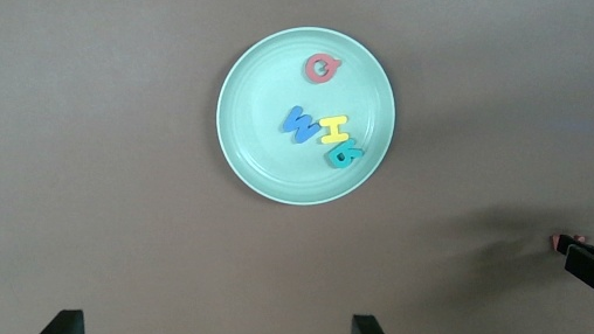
What would you say the width of the mint green plate is? Give it in cm. Digits only.
19.8

Tell me how far into the scene the mint green plate sits, measured from the camera. Give it in cm. Digits only.
51.7

